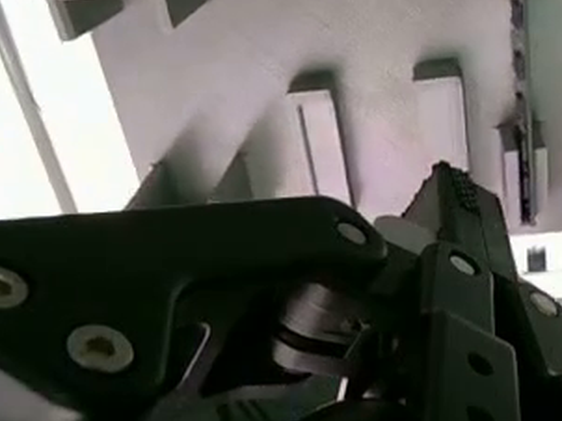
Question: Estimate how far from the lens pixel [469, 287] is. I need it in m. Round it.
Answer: 0.11 m.

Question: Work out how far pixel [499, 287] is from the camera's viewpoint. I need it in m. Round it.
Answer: Estimated at 0.13 m.

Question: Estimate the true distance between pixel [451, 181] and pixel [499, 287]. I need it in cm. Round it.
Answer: Somewhere around 4 cm.

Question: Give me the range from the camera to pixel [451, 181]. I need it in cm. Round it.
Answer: It's roughly 16 cm from the lens.

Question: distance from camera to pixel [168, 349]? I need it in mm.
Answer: The camera is 84 mm from pixel [168, 349].

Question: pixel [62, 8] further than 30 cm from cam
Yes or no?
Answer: No.

